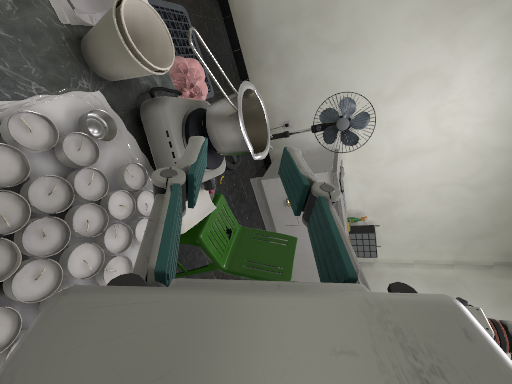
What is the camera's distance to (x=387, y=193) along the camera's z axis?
8.885 feet

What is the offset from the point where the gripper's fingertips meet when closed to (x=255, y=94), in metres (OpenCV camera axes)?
(0.007, -0.139, 0.207)

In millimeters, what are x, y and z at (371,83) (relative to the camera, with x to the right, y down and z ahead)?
(1099, -1033, 2230)

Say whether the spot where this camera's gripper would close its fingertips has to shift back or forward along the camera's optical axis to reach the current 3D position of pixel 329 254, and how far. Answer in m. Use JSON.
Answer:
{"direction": "back", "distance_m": 0.069}

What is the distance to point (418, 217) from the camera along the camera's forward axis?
2735 mm

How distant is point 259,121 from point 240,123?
4.17 inches

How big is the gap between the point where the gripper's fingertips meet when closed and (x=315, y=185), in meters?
0.057

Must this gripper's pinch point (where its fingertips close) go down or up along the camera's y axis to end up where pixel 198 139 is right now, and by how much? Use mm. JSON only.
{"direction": "up", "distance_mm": 19}

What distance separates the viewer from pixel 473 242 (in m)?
2.680

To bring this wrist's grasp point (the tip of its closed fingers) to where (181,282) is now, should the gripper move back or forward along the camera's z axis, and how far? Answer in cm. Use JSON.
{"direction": "back", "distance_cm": 11.3}

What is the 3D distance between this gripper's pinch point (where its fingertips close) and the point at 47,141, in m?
0.204

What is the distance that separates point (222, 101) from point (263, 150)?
98 millimetres

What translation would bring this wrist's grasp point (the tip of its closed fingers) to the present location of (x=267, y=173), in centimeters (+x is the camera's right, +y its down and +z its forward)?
(13.3, -18.4, 239.3)

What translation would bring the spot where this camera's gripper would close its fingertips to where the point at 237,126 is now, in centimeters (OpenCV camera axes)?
(-1.8, -7.2, 15.2)

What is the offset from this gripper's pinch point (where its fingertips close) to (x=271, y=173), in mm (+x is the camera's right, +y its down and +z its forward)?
(175, -181, 2361)

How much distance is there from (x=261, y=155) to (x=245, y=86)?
101 millimetres

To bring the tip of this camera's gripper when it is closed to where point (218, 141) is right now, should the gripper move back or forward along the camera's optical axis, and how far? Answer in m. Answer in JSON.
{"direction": "forward", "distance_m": 0.177}

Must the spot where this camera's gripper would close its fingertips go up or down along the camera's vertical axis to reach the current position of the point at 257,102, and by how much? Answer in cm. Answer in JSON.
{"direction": "up", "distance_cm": 12.9}

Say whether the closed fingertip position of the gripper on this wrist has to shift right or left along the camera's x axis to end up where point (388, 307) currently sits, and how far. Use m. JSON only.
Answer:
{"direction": "right", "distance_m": 0.038}

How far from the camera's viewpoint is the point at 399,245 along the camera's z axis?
2993 mm
